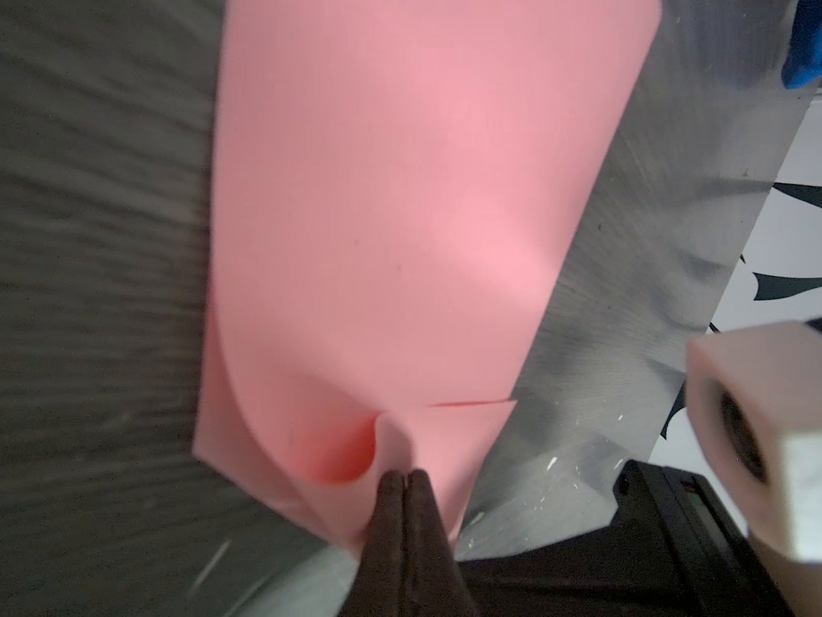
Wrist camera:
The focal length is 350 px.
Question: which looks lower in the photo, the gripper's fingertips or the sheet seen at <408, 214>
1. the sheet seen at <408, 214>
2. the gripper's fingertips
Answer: 2. the gripper's fingertips

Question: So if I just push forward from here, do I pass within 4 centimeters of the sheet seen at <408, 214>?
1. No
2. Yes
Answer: 1. No

